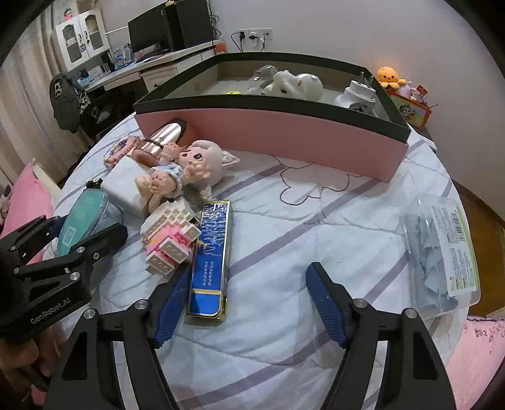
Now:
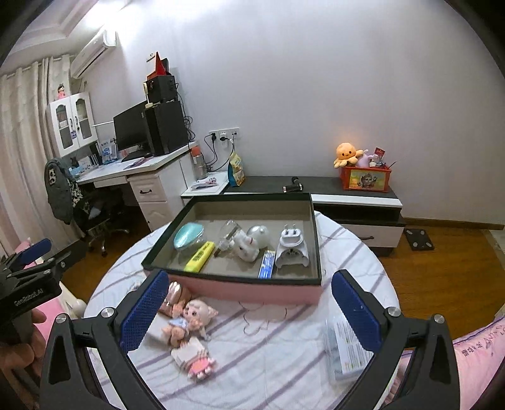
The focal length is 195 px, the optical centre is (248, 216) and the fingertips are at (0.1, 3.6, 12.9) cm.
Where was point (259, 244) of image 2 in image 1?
[309, 95]
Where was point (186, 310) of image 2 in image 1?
[184, 152]
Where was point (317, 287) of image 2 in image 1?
[399, 147]
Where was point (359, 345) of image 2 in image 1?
[464, 250]
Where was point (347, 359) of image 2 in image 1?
[451, 269]
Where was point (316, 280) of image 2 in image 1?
[402, 132]
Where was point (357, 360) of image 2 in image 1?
[462, 276]
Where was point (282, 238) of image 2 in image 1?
[351, 87]
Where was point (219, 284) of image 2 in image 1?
[249, 117]
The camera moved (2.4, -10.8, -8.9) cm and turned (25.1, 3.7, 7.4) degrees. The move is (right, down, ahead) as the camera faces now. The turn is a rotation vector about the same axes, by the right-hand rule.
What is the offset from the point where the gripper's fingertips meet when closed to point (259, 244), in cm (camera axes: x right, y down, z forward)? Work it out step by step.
Match in image 1: (309, 95)
Lens distortion: too large to triangulate
Depth by eye ≈ 33.2 cm
Right of the camera = (x - centre x) × depth / focal length = (259 - 248) × 33.2 / 195 = 1.9 cm
Down from the camera = (y - centre y) × depth / focal length = (244 - 216) × 33.2 / 195 = 4.8 cm
From the fingertips = (right, down, depth) - fingertips = (1.9, 4.8, 33.2) - (0.1, 3.6, 12.9) = (1.8, 1.2, 20.3) cm
If I closed now, would that point be between the fingertips? no
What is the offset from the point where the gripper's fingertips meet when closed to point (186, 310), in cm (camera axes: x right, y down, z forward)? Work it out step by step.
Match in image 1: (184, 152)
Lens distortion: too large to triangulate
Depth by eye ≈ 23.8 cm
Right of the camera ≈ -8.7 cm
Down from the camera ≈ 13.1 cm
From the fingertips = (right, down, depth) - fingertips = (-8.7, 13.1, 23.8) - (0.1, 3.6, 12.9) = (-8.8, 9.5, 10.9) cm
If I closed now, would that point be between the fingertips? no
